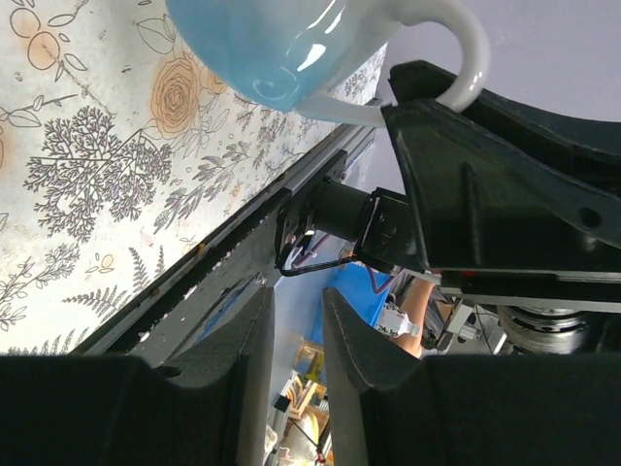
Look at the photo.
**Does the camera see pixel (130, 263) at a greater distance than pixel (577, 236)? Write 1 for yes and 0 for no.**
1

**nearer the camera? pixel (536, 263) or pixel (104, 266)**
pixel (536, 263)

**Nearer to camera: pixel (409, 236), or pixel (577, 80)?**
pixel (409, 236)

